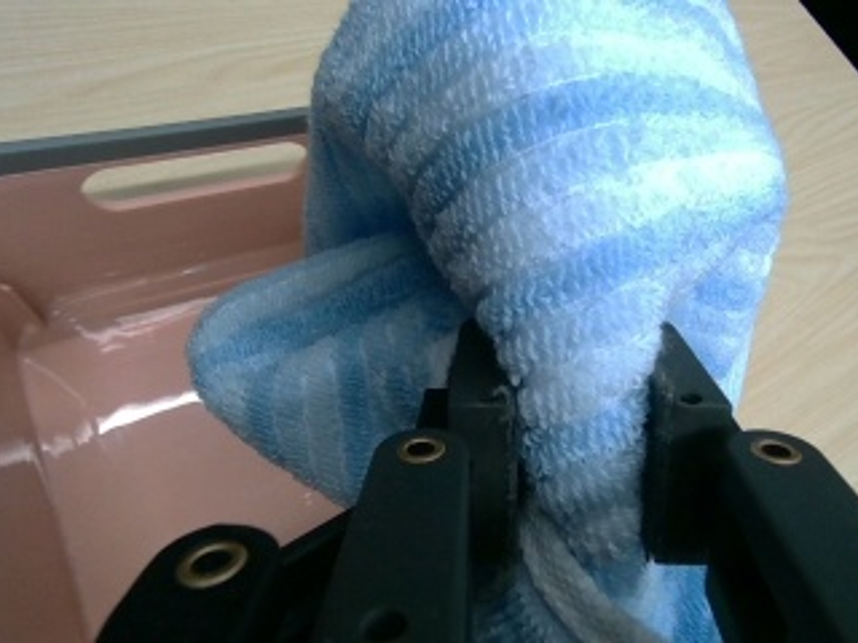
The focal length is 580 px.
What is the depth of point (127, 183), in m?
0.29
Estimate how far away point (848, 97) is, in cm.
57.4
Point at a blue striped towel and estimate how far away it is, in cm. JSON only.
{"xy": [548, 202], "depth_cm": 8.0}
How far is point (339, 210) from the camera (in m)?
0.12
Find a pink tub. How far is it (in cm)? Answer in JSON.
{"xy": [65, 389], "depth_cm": 24.4}
